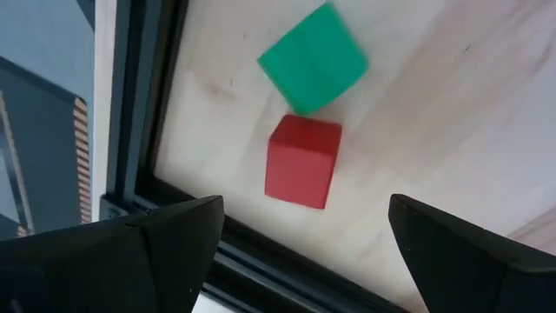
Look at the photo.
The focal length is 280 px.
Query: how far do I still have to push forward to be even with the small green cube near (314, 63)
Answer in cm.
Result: 2.1 cm
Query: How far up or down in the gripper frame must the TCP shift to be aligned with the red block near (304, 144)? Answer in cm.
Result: up by 2.0 cm
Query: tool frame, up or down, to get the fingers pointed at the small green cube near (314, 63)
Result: up
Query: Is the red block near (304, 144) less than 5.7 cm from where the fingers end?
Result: yep
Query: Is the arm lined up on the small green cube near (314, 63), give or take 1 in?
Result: nope
